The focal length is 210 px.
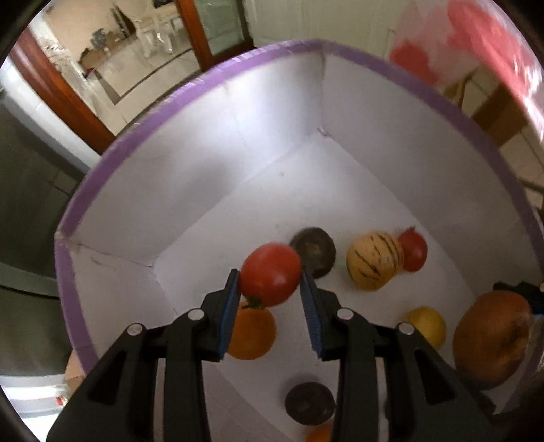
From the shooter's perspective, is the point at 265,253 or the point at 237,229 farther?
the point at 237,229

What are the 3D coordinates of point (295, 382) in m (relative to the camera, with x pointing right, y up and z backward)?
(0.020, -0.133, -0.138)

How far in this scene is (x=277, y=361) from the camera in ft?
0.48

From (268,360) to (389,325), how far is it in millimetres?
108

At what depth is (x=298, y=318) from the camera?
15.7 cm

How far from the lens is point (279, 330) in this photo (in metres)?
0.16

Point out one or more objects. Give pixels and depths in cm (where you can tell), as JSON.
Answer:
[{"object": "striped yellow fruit", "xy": [374, 265], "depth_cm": 13.1}, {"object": "red tomato", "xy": [270, 274], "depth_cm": 9.9}, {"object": "orange", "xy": [253, 332], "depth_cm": 12.9}, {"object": "large brown-red apple", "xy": [493, 337]}, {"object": "red-and-white checked cloth", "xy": [476, 34]}, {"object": "box floor", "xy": [323, 177], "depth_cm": 19.6}]

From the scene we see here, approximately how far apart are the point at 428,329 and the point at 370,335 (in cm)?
11.8

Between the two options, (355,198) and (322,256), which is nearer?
(322,256)

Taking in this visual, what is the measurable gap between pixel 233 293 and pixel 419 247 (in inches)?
5.86

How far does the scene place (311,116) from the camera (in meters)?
0.19

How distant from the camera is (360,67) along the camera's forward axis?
0.11 meters

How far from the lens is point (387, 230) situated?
173 mm

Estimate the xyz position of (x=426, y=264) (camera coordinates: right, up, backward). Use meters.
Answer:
(0.148, -0.039, -0.158)

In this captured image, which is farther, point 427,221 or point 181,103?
point 427,221

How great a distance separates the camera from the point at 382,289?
157 mm

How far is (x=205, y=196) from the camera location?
17.9 centimetres

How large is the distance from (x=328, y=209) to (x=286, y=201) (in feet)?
0.13
